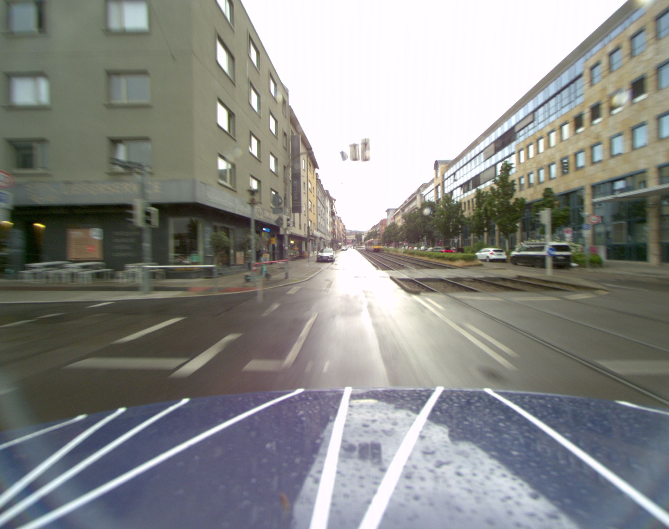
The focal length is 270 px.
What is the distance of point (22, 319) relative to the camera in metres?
6.98

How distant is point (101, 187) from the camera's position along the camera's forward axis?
1212cm

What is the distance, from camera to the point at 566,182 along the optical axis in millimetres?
24235

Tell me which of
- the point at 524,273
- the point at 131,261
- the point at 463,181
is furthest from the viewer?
the point at 463,181

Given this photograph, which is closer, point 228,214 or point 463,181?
point 228,214

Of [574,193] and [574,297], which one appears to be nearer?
[574,297]

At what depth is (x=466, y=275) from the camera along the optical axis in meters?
13.2

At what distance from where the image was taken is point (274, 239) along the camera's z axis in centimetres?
2319

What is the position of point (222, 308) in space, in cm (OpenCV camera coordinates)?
(-309, 121, 786)

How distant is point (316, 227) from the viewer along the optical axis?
46361mm

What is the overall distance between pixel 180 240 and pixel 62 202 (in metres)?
5.99

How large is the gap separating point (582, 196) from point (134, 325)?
35.2 metres

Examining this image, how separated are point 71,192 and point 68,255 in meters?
2.88

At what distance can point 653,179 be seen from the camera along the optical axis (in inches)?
664

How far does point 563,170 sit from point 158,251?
33.6 meters

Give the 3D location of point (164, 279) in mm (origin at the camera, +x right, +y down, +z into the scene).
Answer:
(-7731, 667, 12969)

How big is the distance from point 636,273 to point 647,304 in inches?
490

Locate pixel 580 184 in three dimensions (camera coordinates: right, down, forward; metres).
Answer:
(22.08, -7.17, 22.68)

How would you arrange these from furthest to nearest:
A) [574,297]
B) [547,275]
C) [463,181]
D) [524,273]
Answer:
[463,181], [524,273], [547,275], [574,297]

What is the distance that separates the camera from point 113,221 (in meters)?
13.0

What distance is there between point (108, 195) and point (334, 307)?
37.5 feet

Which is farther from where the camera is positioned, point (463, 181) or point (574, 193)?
point (463, 181)

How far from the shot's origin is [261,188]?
63.7 feet
